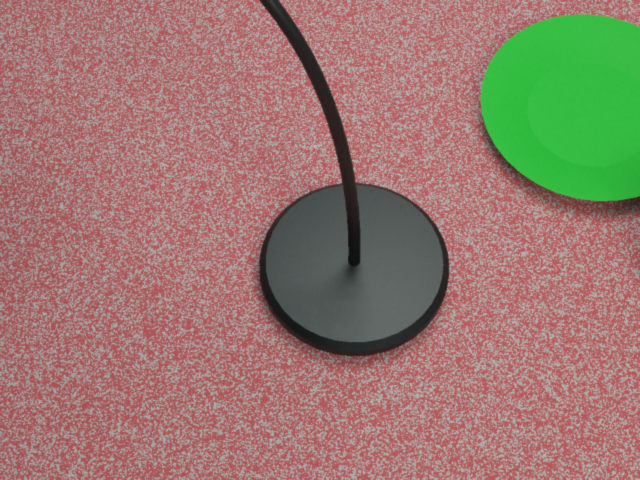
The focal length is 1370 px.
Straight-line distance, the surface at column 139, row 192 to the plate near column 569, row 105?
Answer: Close to 34.1 centimeters.
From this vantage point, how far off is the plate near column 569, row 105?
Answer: It's roughly 107.5 centimeters from the lens.
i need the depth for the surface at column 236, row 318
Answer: Its depth is about 99.0 centimeters.
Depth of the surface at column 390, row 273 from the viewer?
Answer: Roughly 98.8 centimeters.
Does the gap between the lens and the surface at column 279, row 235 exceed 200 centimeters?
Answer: No
